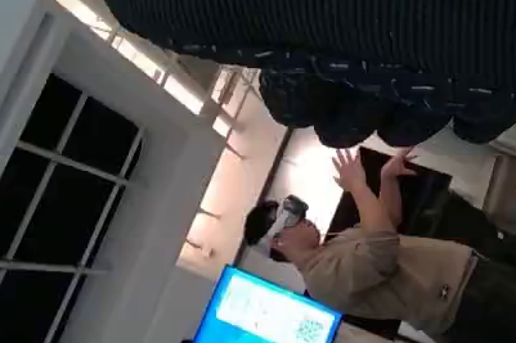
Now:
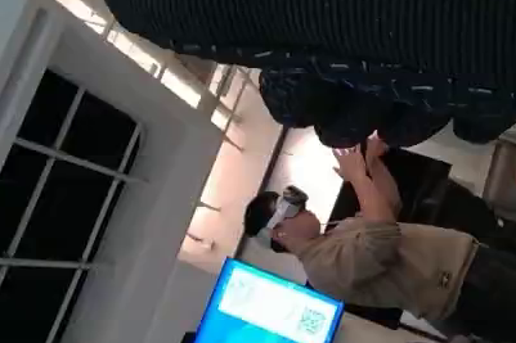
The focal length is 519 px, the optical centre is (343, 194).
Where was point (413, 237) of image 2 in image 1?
[413, 248]
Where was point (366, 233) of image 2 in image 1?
[365, 243]
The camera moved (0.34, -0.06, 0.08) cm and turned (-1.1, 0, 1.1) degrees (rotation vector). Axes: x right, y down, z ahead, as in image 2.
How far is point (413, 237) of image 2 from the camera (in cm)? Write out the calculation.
Same point in image 1: (413, 248)
Lens distortion: small
Corrected for the turn = (413, 248) rotated by (1.1, 0, -1.1) degrees = (414, 237)
Parallax in x = 414 - 413 = 1 px, too small to triangulate
Depth by eye ≈ 147.1 cm
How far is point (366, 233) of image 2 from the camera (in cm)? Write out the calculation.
Same point in image 1: (365, 243)
Lens distortion: small
Corrected for the turn = (365, 243) rotated by (1.1, 0, -1.1) degrees = (366, 233)
Parallax in x = 366 - 366 = 0 px, too small to triangulate
Depth by eye ≈ 140.6 cm
